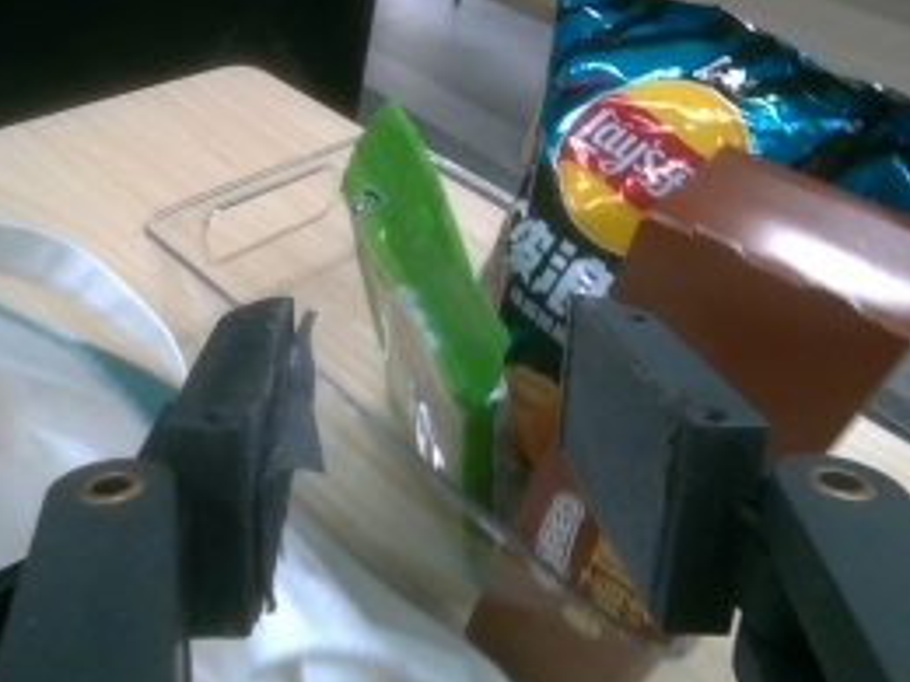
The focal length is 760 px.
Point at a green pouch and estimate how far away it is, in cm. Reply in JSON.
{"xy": [428, 306], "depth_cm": 21.6}
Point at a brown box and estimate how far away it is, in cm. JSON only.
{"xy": [757, 295], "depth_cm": 14.6}
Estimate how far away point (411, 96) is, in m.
2.032
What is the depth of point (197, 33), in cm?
146.3
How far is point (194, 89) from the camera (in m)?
0.590
